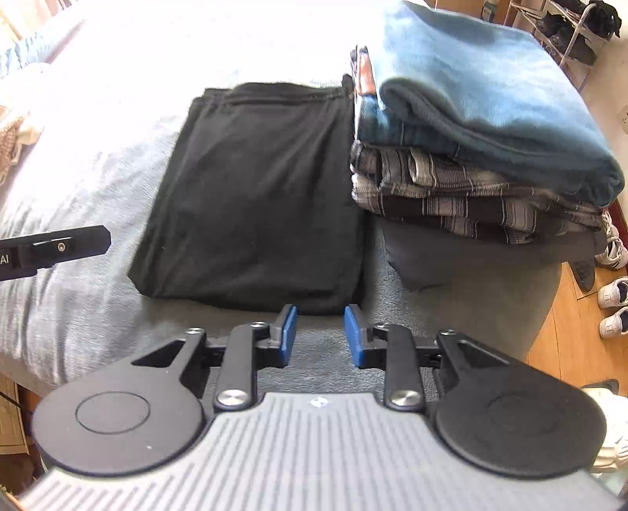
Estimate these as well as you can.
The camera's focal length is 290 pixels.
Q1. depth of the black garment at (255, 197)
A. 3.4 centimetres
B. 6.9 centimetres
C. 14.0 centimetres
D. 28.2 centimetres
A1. D.

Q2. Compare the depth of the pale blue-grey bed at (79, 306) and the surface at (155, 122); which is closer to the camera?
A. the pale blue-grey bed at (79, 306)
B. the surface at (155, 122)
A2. A.

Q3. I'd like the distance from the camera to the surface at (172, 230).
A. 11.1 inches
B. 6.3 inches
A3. A.

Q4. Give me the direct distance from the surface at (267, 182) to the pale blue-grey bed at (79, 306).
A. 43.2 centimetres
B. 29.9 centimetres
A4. B.

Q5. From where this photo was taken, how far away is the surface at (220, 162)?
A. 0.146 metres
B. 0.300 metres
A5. B.

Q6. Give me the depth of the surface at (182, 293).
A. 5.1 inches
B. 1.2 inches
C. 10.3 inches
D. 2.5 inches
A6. C.

